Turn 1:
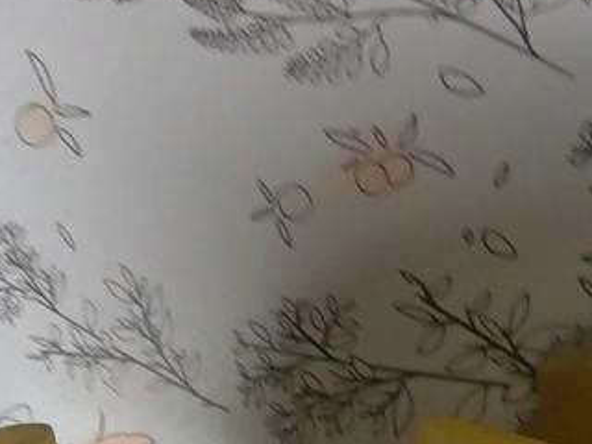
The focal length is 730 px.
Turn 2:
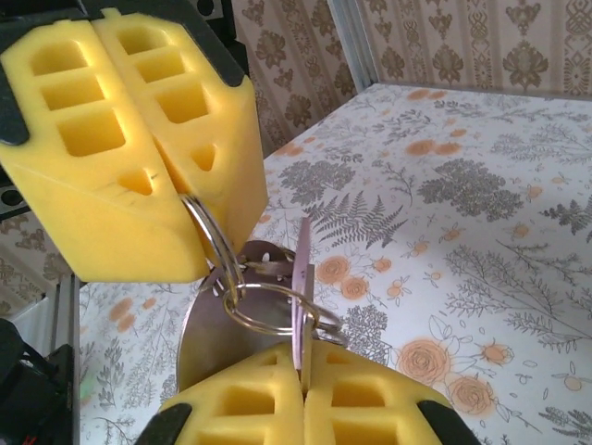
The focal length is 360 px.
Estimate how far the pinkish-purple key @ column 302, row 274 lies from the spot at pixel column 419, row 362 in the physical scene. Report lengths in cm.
That's roughly 24.8 cm.
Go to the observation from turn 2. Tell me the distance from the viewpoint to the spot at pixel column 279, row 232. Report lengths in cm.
Somewhere near 50.9 cm.
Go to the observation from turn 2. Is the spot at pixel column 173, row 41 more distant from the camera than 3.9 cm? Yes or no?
Yes
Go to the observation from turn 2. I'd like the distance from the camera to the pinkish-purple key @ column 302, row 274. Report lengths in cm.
I'd say 8.8 cm.
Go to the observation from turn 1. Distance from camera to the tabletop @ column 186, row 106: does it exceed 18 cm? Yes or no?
No
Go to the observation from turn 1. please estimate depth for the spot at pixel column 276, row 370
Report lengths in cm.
11.7 cm, roughly.
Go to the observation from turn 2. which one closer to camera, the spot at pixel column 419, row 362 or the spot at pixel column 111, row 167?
Going with the spot at pixel column 111, row 167.
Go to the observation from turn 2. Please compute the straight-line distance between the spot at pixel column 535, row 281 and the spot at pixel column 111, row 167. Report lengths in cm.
Just about 34.0 cm.
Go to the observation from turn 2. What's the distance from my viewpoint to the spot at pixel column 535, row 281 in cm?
30.3 cm, roughly.
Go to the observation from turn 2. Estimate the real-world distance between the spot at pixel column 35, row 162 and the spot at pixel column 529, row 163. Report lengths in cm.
Around 46.8 cm.
